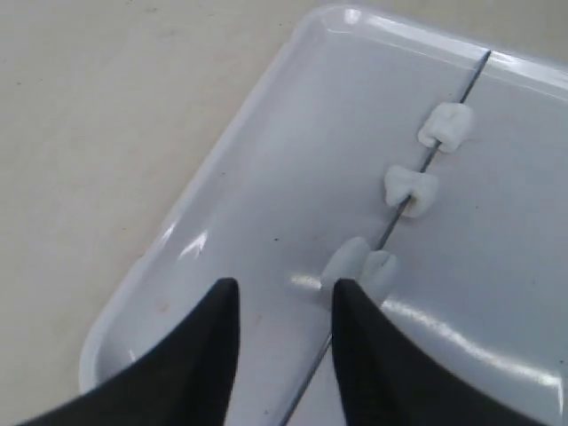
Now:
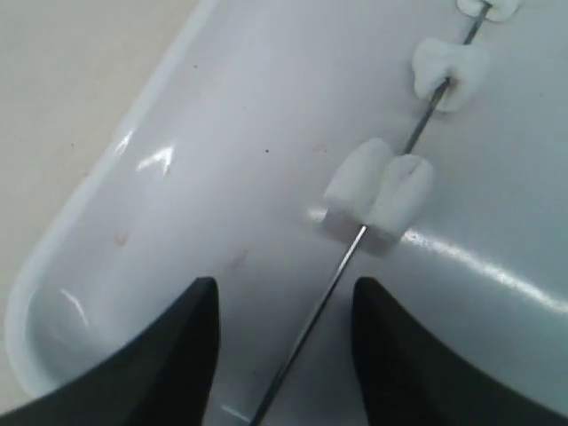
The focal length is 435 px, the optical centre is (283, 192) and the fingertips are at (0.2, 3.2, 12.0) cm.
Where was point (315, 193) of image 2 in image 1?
[313, 276]
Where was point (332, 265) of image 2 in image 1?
[326, 330]
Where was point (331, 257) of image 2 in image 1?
[324, 323]
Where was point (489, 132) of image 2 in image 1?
[439, 236]
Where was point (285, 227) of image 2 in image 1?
[291, 301]
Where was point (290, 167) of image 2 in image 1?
[295, 255]
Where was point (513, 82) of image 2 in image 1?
[456, 200]
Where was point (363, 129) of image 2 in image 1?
[348, 225]
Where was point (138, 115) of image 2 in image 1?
[180, 209]
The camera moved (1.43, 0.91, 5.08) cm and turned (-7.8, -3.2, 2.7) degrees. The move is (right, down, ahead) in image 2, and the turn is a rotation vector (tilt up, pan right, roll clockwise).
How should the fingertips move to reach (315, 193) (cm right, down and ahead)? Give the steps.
Same point in image 1: (313, 276)
Lens distortion: small
With the camera's turn undone = (313, 276) rotated by (7.8, 3.2, -2.7) degrees = (339, 214)
Parallax in x = 339 - 315 = 24 px
Pixels from centre = 339 - 283 = 56 px
Depth = (focal length · move right - pixels from centre · move ahead) / parallax = (435 · 1.43 - 56 · 5.08) / 24 = (622.05 - 284.48) / 24 = 337.57 / 24 = 14.1 cm
Right of the camera = (x - centre x) · depth / focal length = (315 - 283) · 14.1 / 435 = 1.0 cm
Down from the camera = (y - centre y) · depth / focal length = (193 - 192) · 14.1 / 435 = 0.0 cm
From the fingertips = (right, down, depth) - fingertips = (1.0, 0.0, 14.1) - (0.2, 3.2, 12.0) = (0.8, -3.2, 2.1) cm
Between the fingers? no
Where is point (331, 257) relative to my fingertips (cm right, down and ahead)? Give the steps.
Same point in image 1: (324, 323)
Lens distortion: small
With the camera's turn undone = (324, 323) rotated by (7.8, 3.2, -2.7) degrees = (352, 259)
Parallax in x = 352 - 331 = 21 px
Pixels from centre = 352 - 283 = 69 px
Depth = (focal length · move right - pixels from centre · move ahead) / parallax = (435 · 1.43 - 69 · 5.08) / 21 = (622.05 - 350.52) / 21 = 271.53 / 21 = 12.9 cm
Right of the camera = (x - centre x) · depth / focal length = (331 - 283) · 12.9 / 435 = 1.4 cm
Down from the camera = (y - centre y) · depth / focal length = (257 - 192) · 12.9 / 435 = 1.9 cm
From the fingertips = (right, down, depth) - fingertips = (1.4, 1.9, 12.9) - (0.2, 3.2, 12.0) = (1.2, -1.3, 0.9) cm
Between the fingers? maybe
